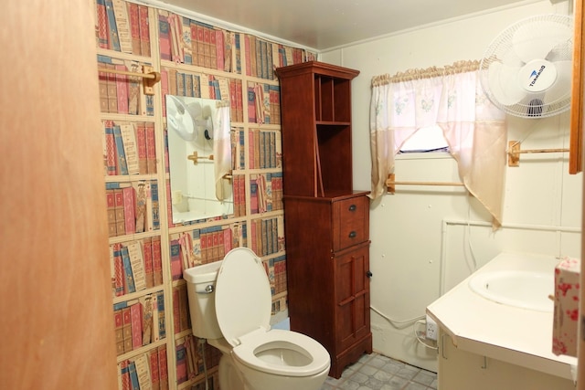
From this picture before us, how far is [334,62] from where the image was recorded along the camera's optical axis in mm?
2912

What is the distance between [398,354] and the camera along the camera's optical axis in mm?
2740

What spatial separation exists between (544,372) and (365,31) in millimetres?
2118

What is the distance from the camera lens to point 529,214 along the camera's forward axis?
2.16 metres

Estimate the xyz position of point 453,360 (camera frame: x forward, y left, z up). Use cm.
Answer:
(154, -65, -66)

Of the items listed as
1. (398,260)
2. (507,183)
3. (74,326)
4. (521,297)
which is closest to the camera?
(74,326)

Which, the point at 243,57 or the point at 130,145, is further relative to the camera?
the point at 243,57

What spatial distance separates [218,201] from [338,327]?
1141mm

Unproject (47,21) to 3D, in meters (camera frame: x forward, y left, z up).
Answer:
(0.52, 0.33, 0.23)

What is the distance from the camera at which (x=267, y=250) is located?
262 cm

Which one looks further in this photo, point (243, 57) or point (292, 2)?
point (243, 57)

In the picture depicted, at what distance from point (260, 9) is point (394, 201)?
59.1 inches

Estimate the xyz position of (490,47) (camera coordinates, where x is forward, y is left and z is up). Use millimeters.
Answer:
(1970, -1015, 759)

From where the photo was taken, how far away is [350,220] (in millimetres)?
2586

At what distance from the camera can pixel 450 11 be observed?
7.27ft

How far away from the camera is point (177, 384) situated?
2115 mm

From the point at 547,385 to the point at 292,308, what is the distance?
1.67 m

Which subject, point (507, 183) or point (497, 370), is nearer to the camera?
point (497, 370)

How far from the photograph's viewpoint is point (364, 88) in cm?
277

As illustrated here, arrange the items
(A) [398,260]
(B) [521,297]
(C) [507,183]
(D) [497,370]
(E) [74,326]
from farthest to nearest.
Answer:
(A) [398,260]
(C) [507,183]
(B) [521,297]
(D) [497,370]
(E) [74,326]

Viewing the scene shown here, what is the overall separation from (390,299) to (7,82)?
2.67 m

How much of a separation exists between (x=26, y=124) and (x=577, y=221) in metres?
2.38

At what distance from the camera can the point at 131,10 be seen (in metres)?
1.84
